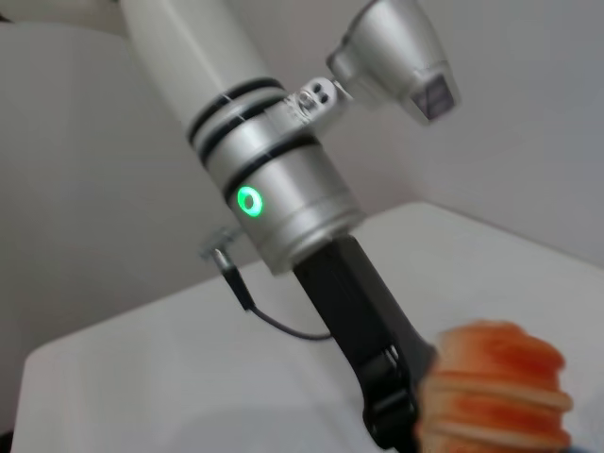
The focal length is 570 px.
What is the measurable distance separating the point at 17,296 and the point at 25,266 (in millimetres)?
84

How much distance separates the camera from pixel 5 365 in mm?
1404

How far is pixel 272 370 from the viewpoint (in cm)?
54.9

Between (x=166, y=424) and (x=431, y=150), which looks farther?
(x=431, y=150)

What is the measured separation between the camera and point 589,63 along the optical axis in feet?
1.62

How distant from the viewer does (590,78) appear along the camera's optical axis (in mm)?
498

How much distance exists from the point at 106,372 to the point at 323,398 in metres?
0.27

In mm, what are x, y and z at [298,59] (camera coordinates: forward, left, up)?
(1004, 17, 294)

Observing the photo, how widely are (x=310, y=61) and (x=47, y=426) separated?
67.7 centimetres

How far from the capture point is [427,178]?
805 millimetres

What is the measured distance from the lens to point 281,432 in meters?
0.46

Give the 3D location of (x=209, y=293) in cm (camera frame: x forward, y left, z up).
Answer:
(74.1, 12.9, -8.6)

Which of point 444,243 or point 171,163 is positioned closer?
point 444,243

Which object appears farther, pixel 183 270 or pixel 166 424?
pixel 183 270

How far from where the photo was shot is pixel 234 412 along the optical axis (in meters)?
0.50

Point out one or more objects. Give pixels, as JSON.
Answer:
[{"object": "bread", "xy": [496, 387]}]

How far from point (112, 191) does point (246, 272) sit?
23.66 inches

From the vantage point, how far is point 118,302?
137.7cm
